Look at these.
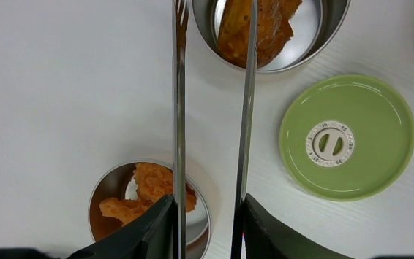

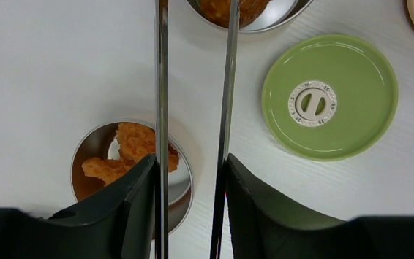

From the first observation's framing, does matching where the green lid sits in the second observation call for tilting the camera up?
No
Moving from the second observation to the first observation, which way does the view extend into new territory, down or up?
Up
